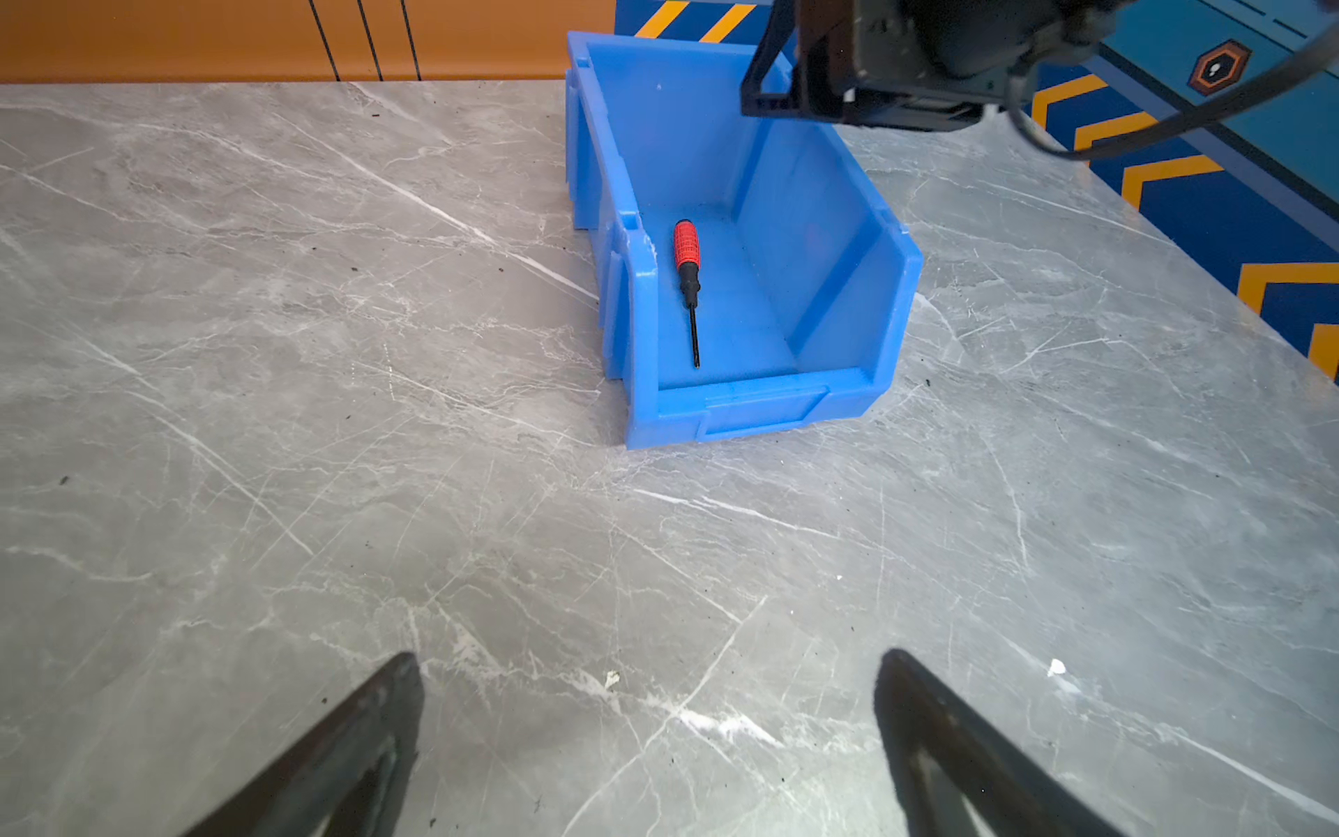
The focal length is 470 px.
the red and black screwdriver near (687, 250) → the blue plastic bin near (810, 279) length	9.8 cm
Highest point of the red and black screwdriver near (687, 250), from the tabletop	2.5 cm
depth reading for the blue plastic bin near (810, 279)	30.6 cm
